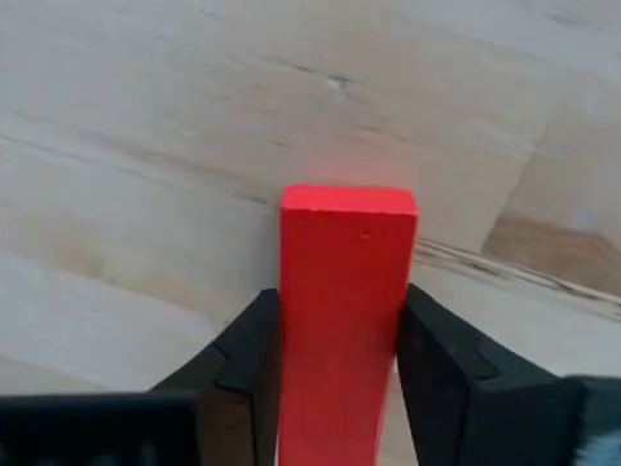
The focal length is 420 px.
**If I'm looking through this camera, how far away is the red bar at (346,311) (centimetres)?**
The red bar at (346,311) sits about 9.4cm away.

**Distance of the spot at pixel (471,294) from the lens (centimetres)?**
It's about 10.1cm away.

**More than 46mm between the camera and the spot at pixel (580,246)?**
Yep

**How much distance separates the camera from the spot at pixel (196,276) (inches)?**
Its depth is about 4.1in.

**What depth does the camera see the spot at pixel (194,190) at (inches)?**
Its depth is about 3.7in.

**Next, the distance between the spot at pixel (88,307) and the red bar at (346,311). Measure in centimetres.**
Somewhere around 6.9cm.

